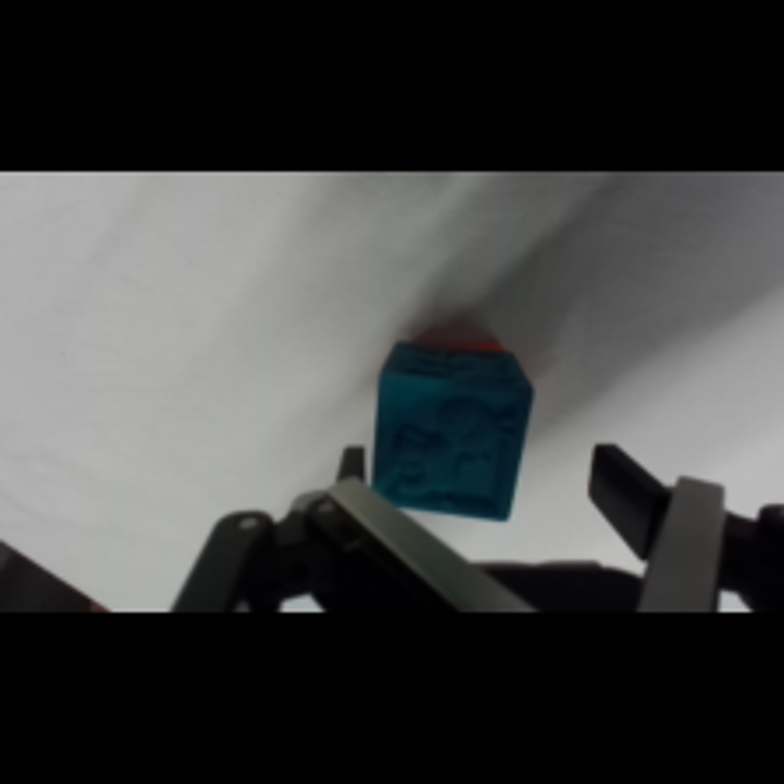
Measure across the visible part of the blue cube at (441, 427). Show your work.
Physical span ≈ 5.5 cm
Edges: (379, 419), (521, 438)
Span in the image = √((521 - 379)² + (438 - 419)²) = 143 px
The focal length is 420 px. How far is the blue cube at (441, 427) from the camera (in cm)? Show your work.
Depth = focal length × physical span / span in the image = 420 × 5.5 / 143 = 16.2 cm
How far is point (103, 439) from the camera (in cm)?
28.3
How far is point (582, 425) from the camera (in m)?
0.258
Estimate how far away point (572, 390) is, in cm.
25.0
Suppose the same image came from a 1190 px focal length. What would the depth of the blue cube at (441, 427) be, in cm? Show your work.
Depth = focal length × physical span / span in the image = 1190 × 5.5 / 143 = 45.8 cm
